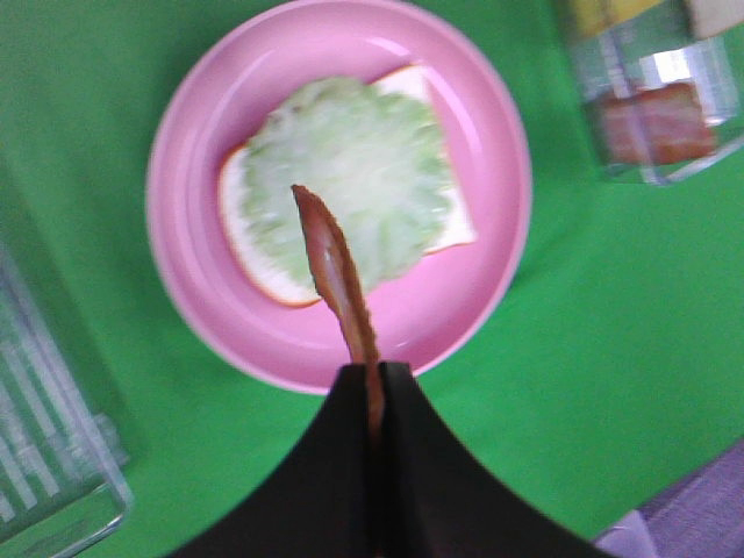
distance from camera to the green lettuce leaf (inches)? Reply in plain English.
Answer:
Roughly 12.3 in from the viewpoint.
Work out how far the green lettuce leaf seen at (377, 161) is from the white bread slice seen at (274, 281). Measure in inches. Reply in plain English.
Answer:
Around 3.4 in, point to point.
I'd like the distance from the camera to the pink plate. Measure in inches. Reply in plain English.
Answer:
That's 13.5 in.
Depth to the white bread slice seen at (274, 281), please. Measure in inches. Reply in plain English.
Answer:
Roughly 11.8 in from the viewpoint.
